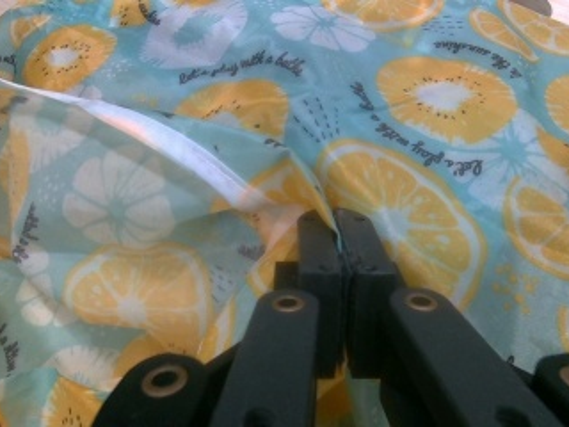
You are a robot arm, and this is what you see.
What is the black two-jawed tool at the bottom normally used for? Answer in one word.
Gripping
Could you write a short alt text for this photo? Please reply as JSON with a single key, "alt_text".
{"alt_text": "Black gripper jaws pinching a light blue sheet printed with yellow fruit slices"}
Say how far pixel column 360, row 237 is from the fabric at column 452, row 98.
Just about 2.9 inches.
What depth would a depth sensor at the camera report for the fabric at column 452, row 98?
It's about 5.2 inches away.
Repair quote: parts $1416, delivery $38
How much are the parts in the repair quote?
$1416 for parts
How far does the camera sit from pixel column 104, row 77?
About 6.7 inches from the camera.
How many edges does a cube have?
A cube has 12 edges.
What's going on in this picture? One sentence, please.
A black gripper is pinching a fold of thin, light blue material decorated with yellow and white fruit slices and small dark lettering.
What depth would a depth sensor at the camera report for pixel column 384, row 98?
The depth is 5.3 inches.
